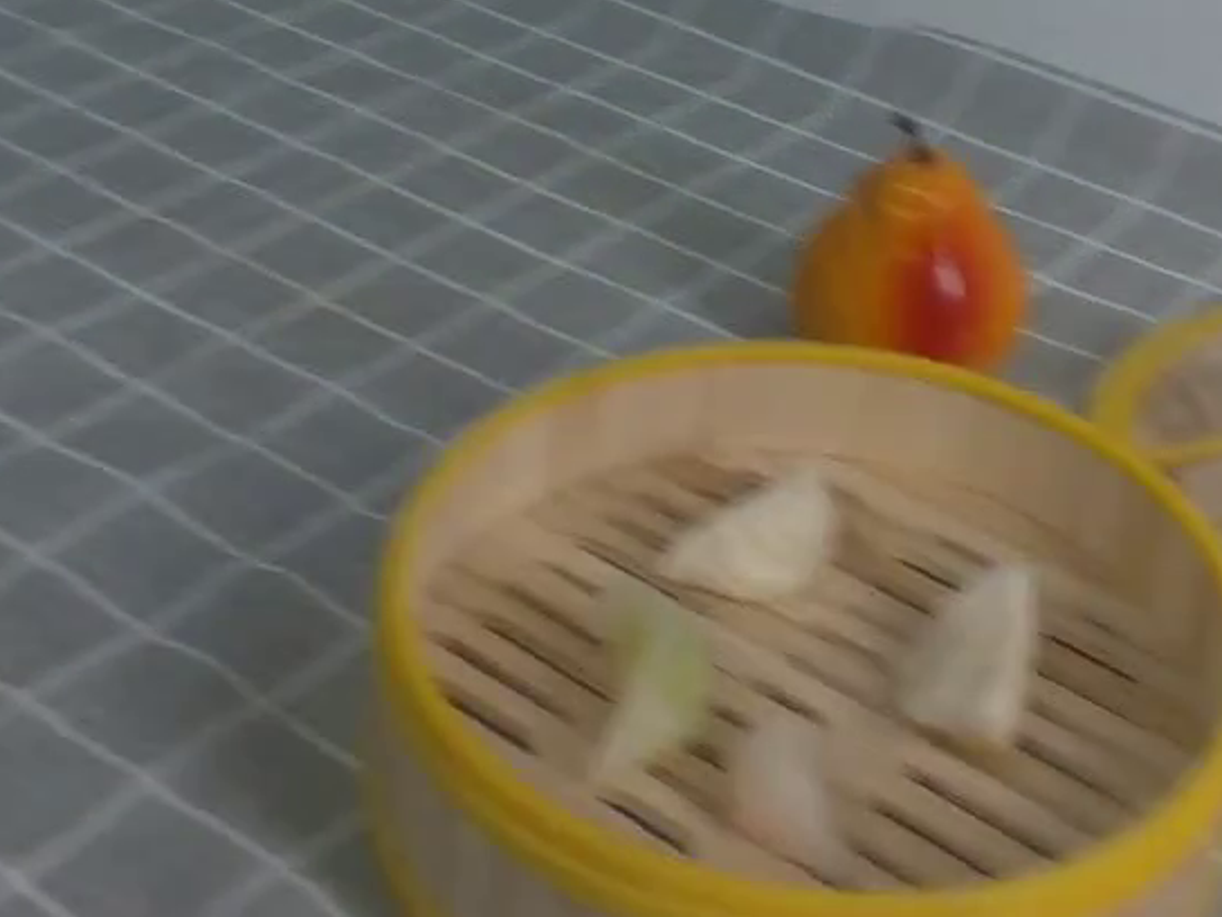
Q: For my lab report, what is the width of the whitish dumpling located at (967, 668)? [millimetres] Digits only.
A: 29
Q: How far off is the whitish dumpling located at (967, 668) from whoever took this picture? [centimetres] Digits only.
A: 51.3
